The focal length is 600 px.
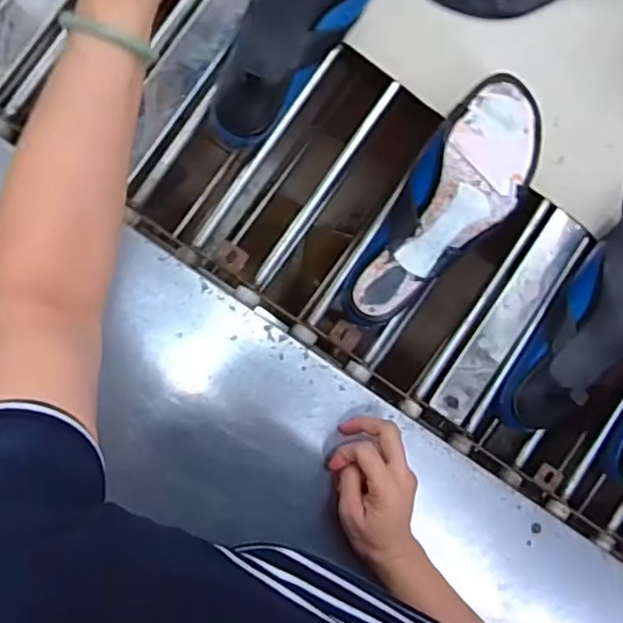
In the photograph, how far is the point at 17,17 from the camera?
559 millimetres

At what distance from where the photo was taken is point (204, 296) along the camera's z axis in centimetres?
54.4

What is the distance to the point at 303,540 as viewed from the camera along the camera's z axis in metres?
0.544

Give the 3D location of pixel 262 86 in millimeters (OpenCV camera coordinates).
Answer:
(-42, -195, 544)

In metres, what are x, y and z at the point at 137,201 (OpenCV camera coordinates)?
(-0.161, -0.100, 0.575)

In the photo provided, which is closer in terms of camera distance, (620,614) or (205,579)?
(205,579)

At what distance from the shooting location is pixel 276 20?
54.0cm

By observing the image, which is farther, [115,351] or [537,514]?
[537,514]

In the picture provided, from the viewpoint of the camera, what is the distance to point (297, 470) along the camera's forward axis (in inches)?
21.79

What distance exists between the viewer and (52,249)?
1.242 ft

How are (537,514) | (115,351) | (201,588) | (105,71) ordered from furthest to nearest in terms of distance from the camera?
(537,514)
(115,351)
(105,71)
(201,588)

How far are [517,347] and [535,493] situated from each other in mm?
156

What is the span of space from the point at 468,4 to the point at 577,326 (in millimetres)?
339

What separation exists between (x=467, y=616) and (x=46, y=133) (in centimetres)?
48.7

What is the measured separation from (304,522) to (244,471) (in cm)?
7.2

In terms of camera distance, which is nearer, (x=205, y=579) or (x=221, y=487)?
(x=205, y=579)

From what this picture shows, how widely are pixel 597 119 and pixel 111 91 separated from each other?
1.632 ft

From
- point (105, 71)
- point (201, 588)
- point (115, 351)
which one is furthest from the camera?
point (115, 351)

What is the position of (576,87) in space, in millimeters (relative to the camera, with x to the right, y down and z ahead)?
(277, -231, 639)

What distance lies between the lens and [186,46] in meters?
0.575

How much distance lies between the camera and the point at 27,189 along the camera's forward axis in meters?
0.374

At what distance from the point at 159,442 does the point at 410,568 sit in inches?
9.72

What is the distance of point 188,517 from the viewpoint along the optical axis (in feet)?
1.775
